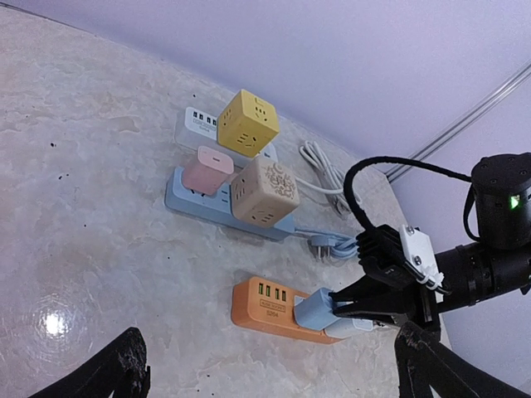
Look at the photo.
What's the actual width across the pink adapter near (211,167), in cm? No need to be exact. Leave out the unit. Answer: 4
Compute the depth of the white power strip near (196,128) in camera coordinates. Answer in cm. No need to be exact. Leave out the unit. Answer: 37
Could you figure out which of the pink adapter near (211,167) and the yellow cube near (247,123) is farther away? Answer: yellow cube
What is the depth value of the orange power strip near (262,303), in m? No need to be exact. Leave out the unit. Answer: 0.28
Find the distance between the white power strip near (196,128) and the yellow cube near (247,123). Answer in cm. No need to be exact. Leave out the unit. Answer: 7
